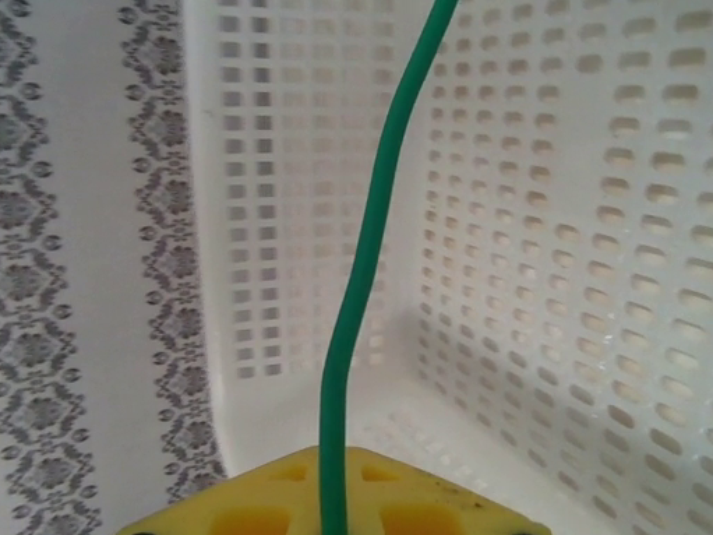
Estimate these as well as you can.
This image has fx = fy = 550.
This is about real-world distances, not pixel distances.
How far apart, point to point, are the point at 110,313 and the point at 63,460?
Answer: roughly 14.2 cm
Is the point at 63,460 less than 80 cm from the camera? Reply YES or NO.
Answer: YES
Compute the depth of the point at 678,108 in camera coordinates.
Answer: 15.8 cm from the camera.
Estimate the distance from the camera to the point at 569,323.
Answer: About 20.2 cm.
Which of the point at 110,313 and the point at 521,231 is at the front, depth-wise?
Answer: The point at 521,231, it seems.
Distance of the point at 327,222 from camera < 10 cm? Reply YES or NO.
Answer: NO
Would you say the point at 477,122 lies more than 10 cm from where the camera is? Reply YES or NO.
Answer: YES
